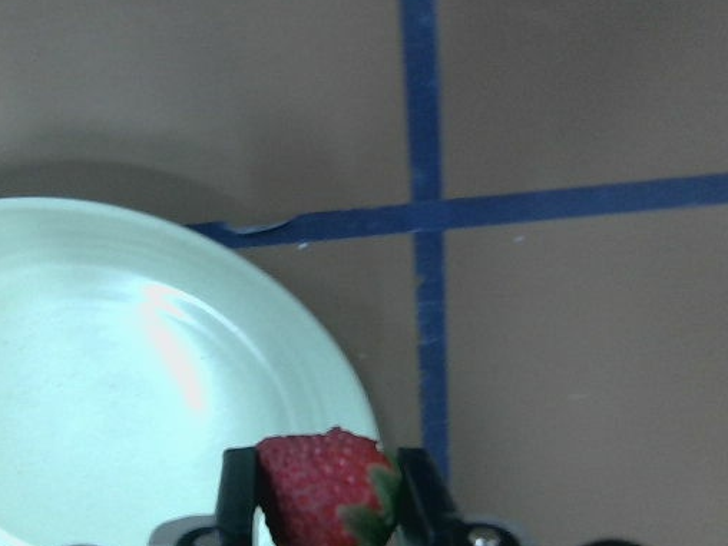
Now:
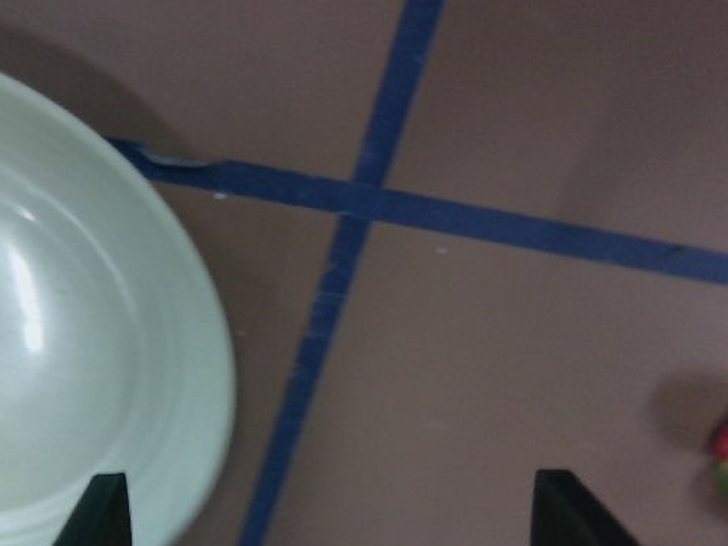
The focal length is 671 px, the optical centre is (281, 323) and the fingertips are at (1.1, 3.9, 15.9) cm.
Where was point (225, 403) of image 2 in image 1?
[367, 420]
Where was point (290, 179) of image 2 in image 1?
[357, 215]
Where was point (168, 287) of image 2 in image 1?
[285, 334]
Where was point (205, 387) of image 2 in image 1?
[349, 410]
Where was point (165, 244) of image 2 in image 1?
[272, 300]
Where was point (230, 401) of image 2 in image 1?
[370, 418]
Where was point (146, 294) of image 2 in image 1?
[271, 343]
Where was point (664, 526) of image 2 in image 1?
out of view
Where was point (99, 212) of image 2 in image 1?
[211, 287]
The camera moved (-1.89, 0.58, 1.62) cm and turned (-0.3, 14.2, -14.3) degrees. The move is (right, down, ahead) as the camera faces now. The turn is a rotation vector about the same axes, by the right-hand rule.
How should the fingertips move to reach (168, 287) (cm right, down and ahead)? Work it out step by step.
Match in image 1: (285, 334)
Lens distortion: small
Without the rotation = (285, 334) rotated by (0.3, -14.2, 14.3) degrees = (115, 310)
Shift in x = 115 - 168 = -53 px
Pixels from centre = 115 - 281 = -166 px
Depth = (focal length × move right - pixels from centre × move ahead) / shift = (671 × (-1.89) - (-166) × 1.62) / (-53) = (-1268.19 - (-268.92)) / (-53) = -999.27 / (-53) = 18.9 cm
Right of the camera = (x - centre x) × depth / focal length = (168 - 281) × 18.9 / 671 = -3.2 cm
Down from the camera = (y - centre y) × depth / focal length = (287 - 323) × 18.9 / 671 = -1.0 cm
From the fingertips = (right, down, depth) - fingertips = (-3.2, -1.0, 18.9) - (1.1, 3.9, 15.9) = (-4.3, -4.9, 3.0) cm
Between the fingers? no
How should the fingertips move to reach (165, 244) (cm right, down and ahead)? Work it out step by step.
Match in image 1: (272, 300)
Lens distortion: small
Without the rotation = (272, 300) rotated by (0.3, -14.2, 14.3) degrees = (110, 273)
Shift in x = 110 - 165 = -55 px
Pixels from centre = 110 - 281 = -171 px
Depth = (focal length × move right - pixels from centre × move ahead) / shift = (671 × (-1.89) - (-171) × 1.62) / (-55) = (-1268.19 - (-277.02)) / (-55) = -991.17 / (-55) = 18.0 cm
Right of the camera = (x - centre x) × depth / focal length = (165 - 281) × 18.0 / 671 = -3.1 cm
Down from the camera = (y - centre y) × depth / focal length = (244 - 323) × 18.0 / 671 = -2.1 cm
From the fingertips = (right, down, depth) - fingertips = (-3.1, -2.1, 18.0) - (1.1, 3.9, 15.9) = (-4.2, -6.0, 2.1) cm
Between the fingers? no
